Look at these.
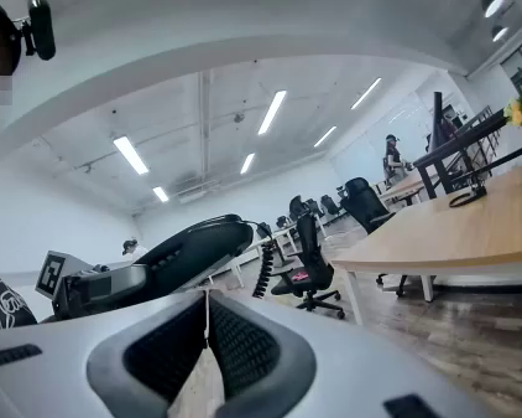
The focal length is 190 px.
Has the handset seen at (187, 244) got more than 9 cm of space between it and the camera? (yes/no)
Yes
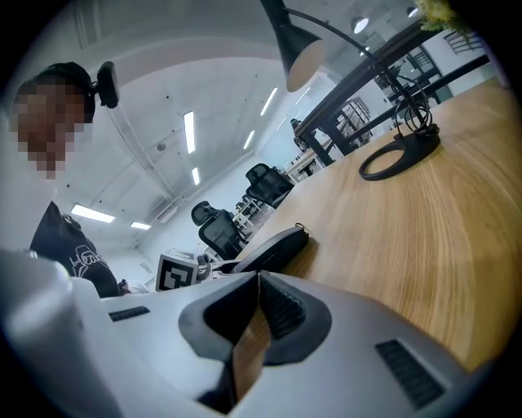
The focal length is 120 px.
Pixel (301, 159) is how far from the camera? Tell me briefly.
It's about 161 cm away.
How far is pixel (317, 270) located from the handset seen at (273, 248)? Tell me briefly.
Approximately 9 cm.
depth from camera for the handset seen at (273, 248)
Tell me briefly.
Estimated at 22 cm.
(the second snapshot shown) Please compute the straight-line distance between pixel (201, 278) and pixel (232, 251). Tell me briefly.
It comes to 102 cm.
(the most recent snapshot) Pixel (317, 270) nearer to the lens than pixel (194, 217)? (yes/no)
Yes
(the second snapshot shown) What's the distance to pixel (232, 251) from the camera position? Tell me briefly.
The camera is 113 cm from pixel (232, 251).
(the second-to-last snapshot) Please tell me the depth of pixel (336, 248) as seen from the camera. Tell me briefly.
I'd say 391 cm.
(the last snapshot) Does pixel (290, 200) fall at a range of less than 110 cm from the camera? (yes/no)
Yes
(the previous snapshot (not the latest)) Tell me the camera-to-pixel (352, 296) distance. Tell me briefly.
Depth: 99 cm.
